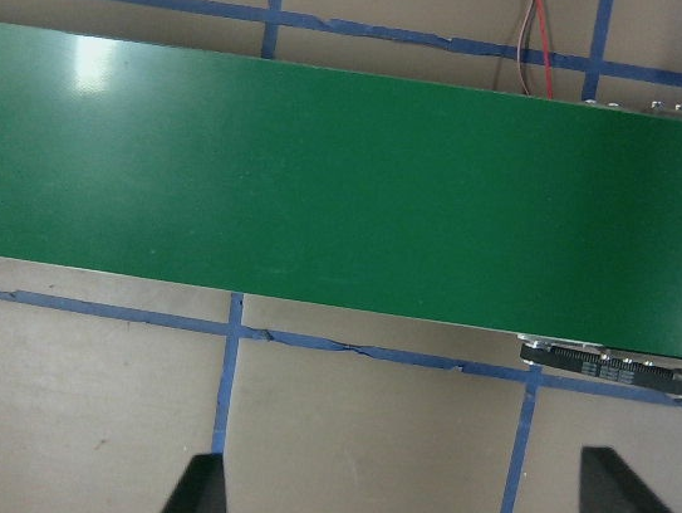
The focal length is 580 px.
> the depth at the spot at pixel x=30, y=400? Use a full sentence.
From where the picture was taken, the spot at pixel x=30, y=400 is about 0.482 metres away.
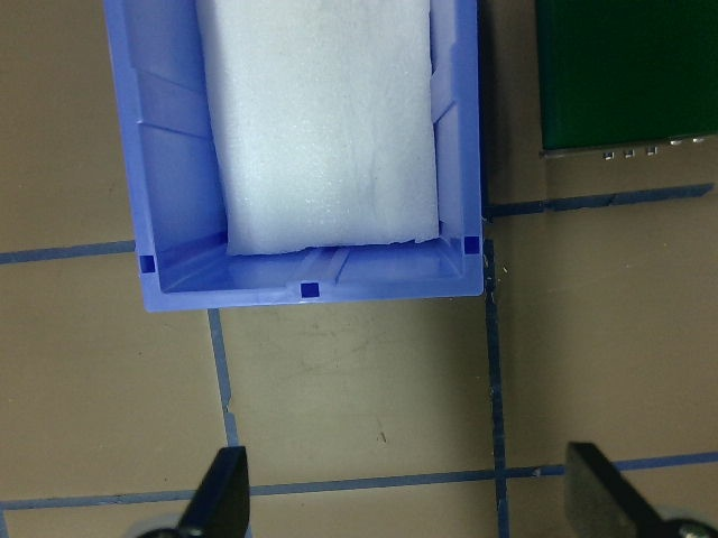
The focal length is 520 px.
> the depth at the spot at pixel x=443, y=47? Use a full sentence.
From where the picture was taken, the spot at pixel x=443, y=47 is about 0.329 metres away.
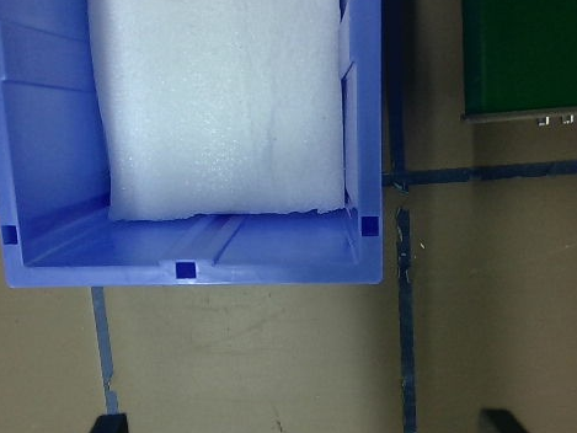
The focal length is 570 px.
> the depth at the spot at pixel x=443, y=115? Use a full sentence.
From where the picture was taken, the spot at pixel x=443, y=115 is about 0.410 metres away.
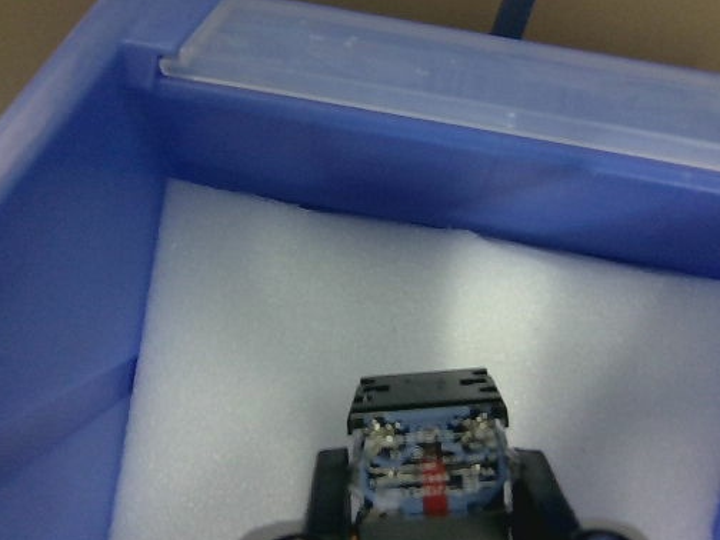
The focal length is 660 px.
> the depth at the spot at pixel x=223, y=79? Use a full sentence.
From where the picture was taken, the spot at pixel x=223, y=79 is about 0.151 metres away.
